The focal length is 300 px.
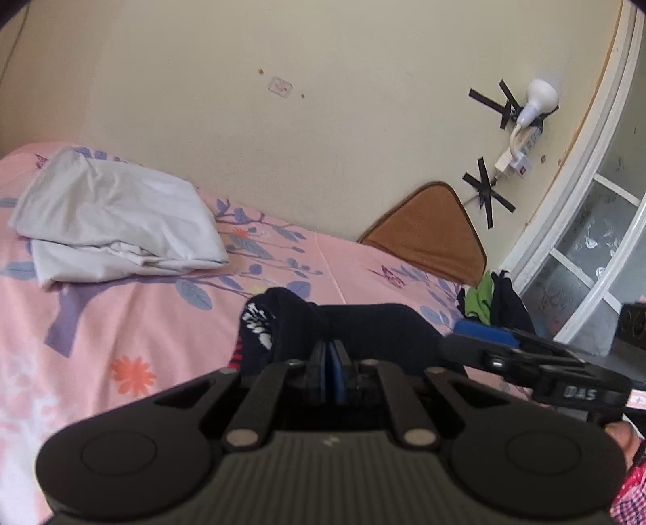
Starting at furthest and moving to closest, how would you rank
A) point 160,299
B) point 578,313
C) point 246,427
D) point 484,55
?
point 578,313 > point 484,55 > point 160,299 > point 246,427

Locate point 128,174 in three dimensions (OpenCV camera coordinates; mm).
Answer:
(-258, -132, 310)

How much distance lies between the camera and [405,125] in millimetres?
474

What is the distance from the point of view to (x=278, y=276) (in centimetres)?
35.2

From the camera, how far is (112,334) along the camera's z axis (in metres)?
0.168

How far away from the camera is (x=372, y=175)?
1.688 feet

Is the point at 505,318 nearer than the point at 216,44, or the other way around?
the point at 216,44

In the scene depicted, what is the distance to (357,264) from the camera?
49.5 cm

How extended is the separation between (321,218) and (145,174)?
0.309 meters

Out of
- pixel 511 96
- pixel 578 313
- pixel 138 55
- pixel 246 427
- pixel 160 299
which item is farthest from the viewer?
pixel 578 313

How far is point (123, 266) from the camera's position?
0.697 ft

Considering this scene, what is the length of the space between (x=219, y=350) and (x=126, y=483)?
7.30 inches

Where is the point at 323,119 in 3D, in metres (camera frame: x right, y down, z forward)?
(-0.010, -0.249, 0.433)

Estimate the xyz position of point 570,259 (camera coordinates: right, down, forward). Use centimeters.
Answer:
(64.8, -4.7, 62.5)

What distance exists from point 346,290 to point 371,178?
0.229m

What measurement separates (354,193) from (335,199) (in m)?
0.036

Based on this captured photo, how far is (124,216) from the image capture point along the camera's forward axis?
0.841 ft

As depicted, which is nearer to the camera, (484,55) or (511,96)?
(484,55)

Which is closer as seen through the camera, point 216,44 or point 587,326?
point 216,44

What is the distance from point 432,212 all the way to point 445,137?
15.5cm

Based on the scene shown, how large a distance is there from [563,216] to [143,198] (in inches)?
36.84

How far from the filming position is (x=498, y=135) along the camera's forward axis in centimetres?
52.8

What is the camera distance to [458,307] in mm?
554
